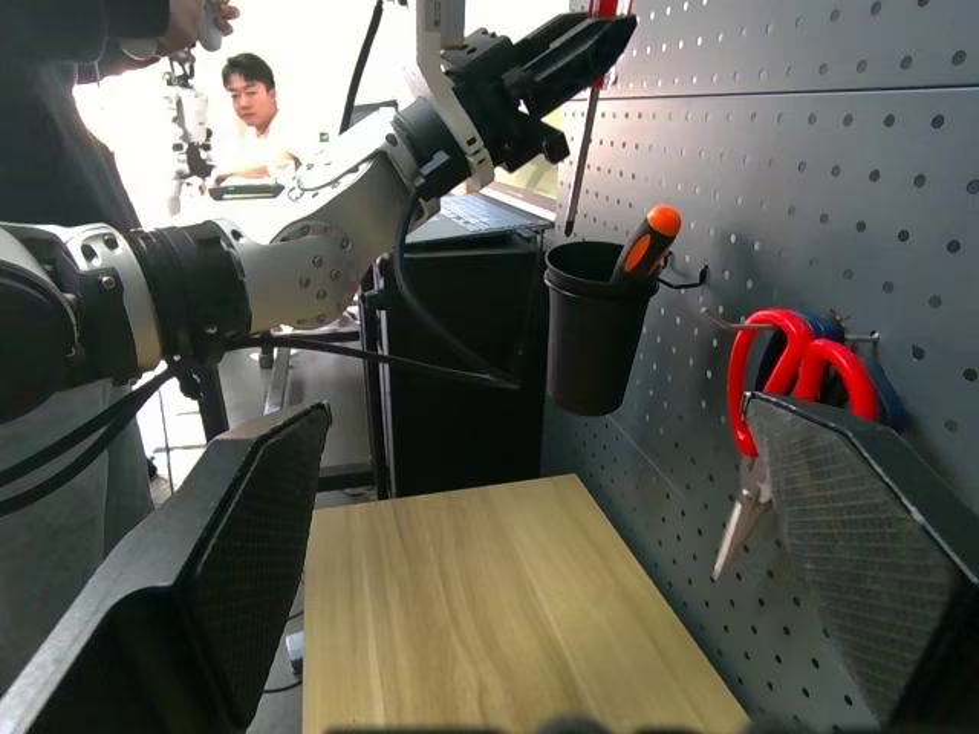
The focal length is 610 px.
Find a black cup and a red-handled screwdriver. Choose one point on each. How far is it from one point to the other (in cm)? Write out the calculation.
Black cup: at (597, 314), depth ≈ 40.3 cm
Red-handled screwdriver: at (640, 260), depth ≈ 37.5 cm
Offset across the image ≈ 3.8 cm
Depth offset = 40.3 − 37.5 = 2.8 cm
Straight-line distance = √(offset across the image² + depth offset²) = √(3.8² + 2.8²) = 4.7 cm
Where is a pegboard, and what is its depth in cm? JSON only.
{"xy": [828, 199], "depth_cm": 30.2}
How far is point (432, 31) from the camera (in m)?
0.263
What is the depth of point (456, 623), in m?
0.470
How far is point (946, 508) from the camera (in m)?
0.066
